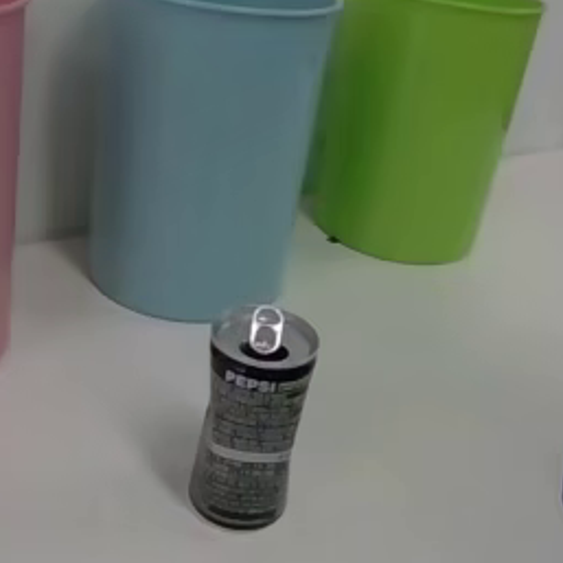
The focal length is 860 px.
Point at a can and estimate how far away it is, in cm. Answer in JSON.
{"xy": [261, 369], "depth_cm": 38.8}
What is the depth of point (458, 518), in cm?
45.5
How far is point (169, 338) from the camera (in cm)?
58.6
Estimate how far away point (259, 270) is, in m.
0.612
